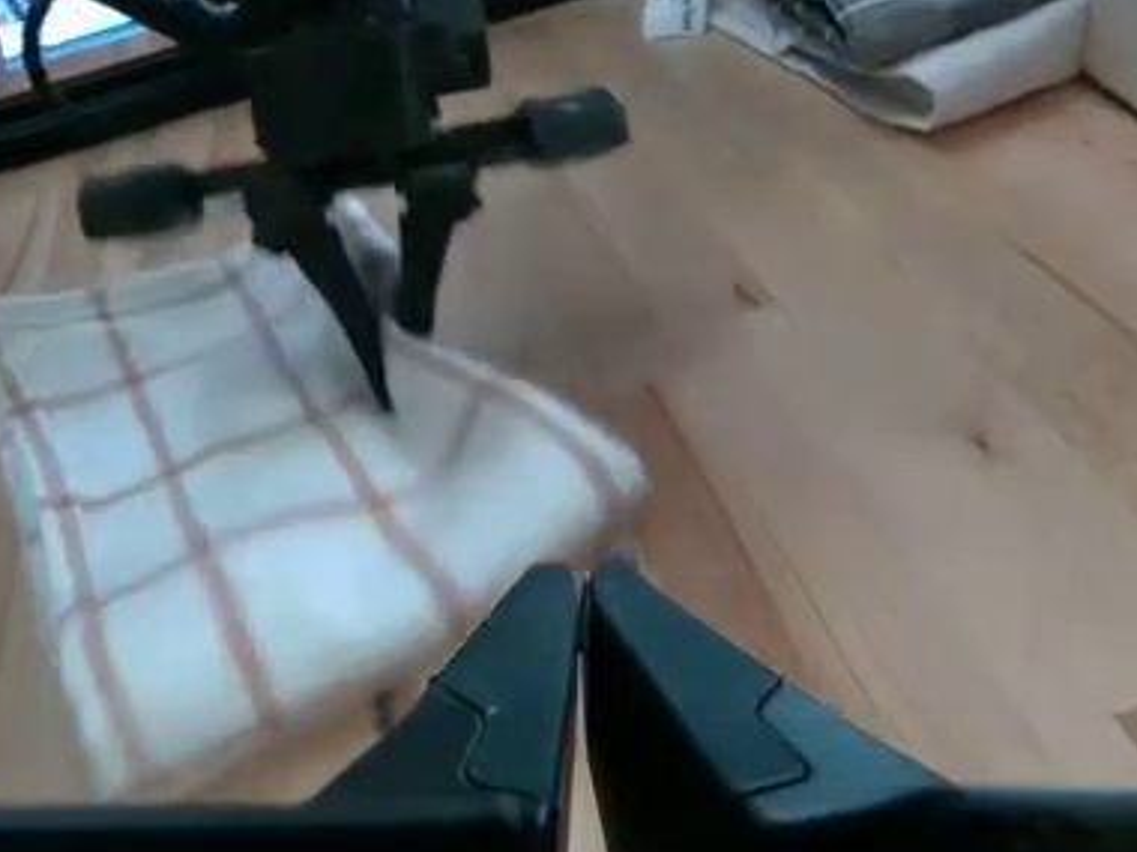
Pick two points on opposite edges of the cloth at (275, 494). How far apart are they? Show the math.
Real span ≈ 20.1 cm
Opposite edges: (24, 560), (577, 417)
Apparent span = √((577 - 24)² + (560 - 417)²) = 571 px
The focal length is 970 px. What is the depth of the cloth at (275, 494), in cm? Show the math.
Depth = focal length × real span / apparent span = 970 × 20.1 / 571 = 34.1 cm
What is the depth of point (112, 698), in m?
0.281
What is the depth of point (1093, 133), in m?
0.398
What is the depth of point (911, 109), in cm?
41.5
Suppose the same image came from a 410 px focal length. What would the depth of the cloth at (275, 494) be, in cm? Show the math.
Depth = focal length × real span / apparent span = 410 × 20.1 / 571 = 14.4 cm
